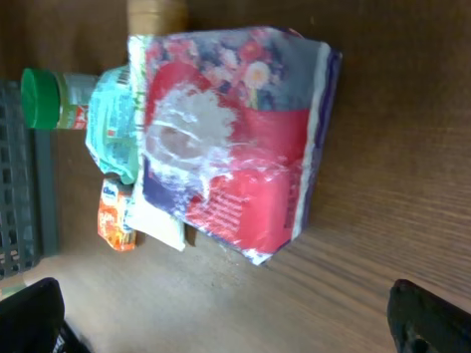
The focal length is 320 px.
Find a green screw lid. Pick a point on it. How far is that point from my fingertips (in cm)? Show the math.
Where the fingertips would meet: at (221, 297), depth: about 9.5 cm
Green screw lid: at (40, 91), depth: about 34.4 cm
Forward = object depth - fingertip depth = 34.4 - 9.5 = 24.9 cm
Right of the fingertips: about -19.5 cm
Down from the fingertips: about -12.8 cm
Total distance = sqrt(forward^2 + right^2 + down^2) = sqrt(24.9^2 + (-19.5)^2 + (-12.8)^2) = 34.1 cm
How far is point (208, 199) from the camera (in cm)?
19.0
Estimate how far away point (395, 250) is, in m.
0.17
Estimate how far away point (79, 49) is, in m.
0.46
